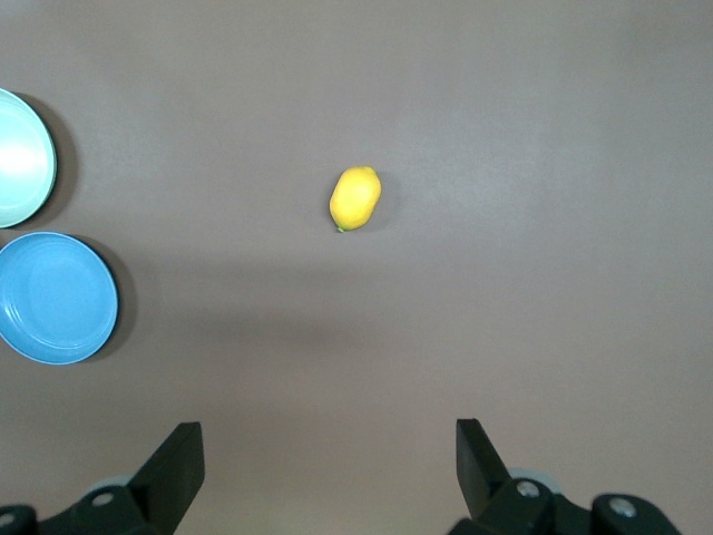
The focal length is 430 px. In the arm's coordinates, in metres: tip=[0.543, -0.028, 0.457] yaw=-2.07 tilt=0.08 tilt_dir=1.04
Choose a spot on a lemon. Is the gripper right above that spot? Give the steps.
Lemon: pixel (358, 190)
Going straight down, the gripper lands at: (373, 274)
Offset right in the picture ≈ -0.015 m
Offset up in the picture ≈ 0.115 m
Picture right, in the arm's axes = (cos(yaw), sin(yaw)) = (cos(-2.07), sin(-2.07)) = (-0.479, -0.878)
Picture up, in the arm's axes = (-sin(yaw), cos(yaw)) = (0.878, -0.479)
Move = offset right × picture right + offset up × picture up = -0.015 × (-0.479, -0.878) + 0.115 × (0.878, -0.479) = (0.108, -0.042) m
Goal = tip + move = (0.543, -0.028) + (0.108, -0.042) = (0.651, -0.070) m
Distance to move = √(0.108² + (-0.042)²) = 0.116 m
Lined up (within 0.02 m)? 0.116 ≥ 0.02, so no
